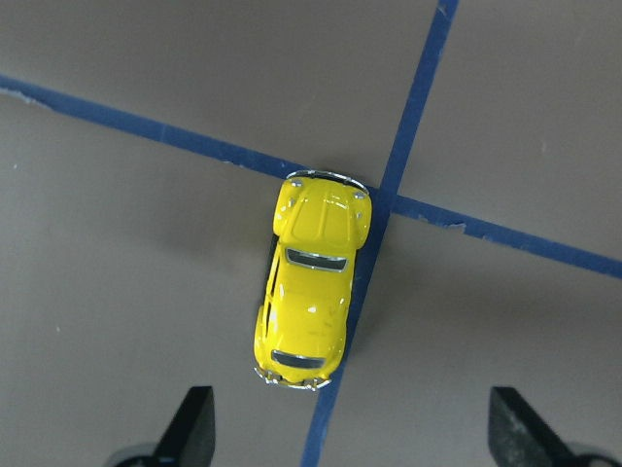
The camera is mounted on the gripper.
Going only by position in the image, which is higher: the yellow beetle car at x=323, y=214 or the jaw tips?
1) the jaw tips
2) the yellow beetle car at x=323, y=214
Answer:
2
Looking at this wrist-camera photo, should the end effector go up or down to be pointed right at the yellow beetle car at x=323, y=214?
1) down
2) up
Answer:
2
